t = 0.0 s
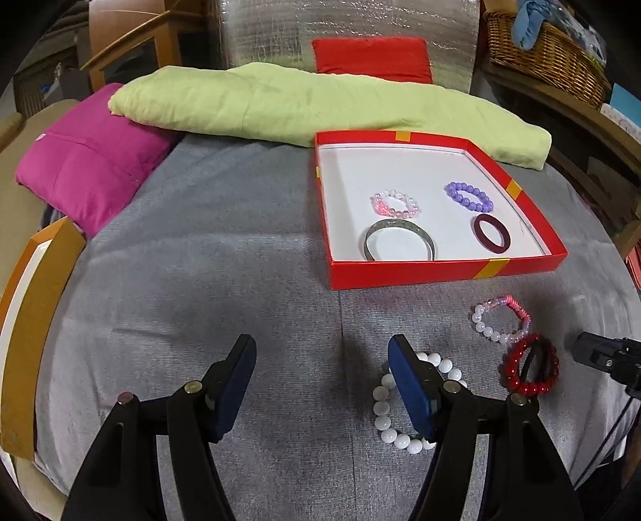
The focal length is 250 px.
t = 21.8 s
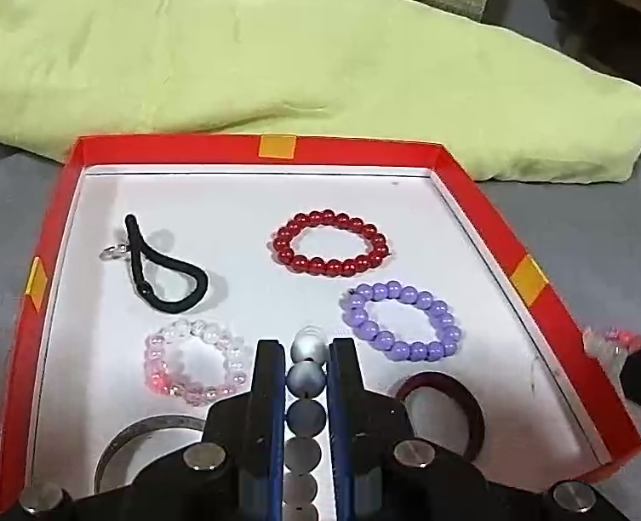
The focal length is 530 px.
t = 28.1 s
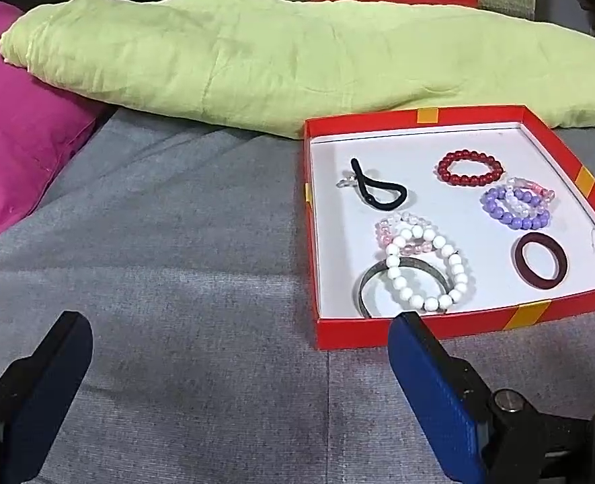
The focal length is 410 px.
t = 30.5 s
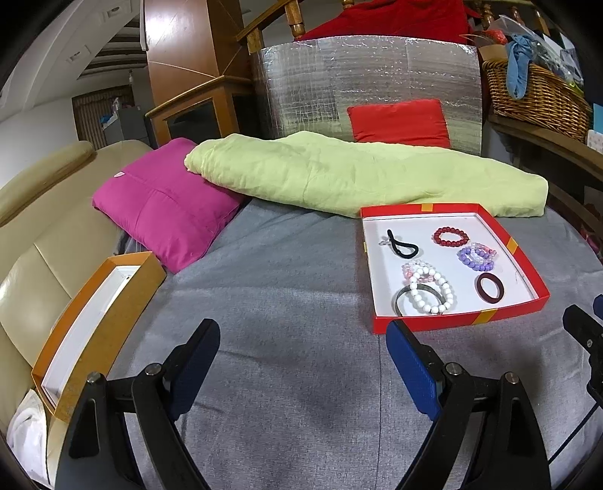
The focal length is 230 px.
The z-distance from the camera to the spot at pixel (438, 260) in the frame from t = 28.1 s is 292 millimeters.
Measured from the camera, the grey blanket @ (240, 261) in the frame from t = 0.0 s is 206 millimeters away.
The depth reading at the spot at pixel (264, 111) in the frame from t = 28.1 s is 426 millimeters.
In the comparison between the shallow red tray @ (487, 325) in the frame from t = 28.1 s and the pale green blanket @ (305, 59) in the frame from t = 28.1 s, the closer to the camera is the shallow red tray.
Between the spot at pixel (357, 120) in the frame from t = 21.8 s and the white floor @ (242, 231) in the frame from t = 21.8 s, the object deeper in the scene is the spot at pixel (357, 120) in the frame from t = 21.8 s.
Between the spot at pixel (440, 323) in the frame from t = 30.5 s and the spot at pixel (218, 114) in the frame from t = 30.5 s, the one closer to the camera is the spot at pixel (440, 323) in the frame from t = 30.5 s.
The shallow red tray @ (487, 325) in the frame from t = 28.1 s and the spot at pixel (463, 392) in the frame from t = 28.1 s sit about 177 millimeters from each other.
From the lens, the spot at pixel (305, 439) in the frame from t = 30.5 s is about 158 millimeters away.
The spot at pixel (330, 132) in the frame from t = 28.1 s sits 432 millimeters from the camera.
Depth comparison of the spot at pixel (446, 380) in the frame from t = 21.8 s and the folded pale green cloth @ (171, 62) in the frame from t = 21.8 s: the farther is the folded pale green cloth @ (171, 62) in the frame from t = 21.8 s.
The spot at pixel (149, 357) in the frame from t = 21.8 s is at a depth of 222 millimeters.
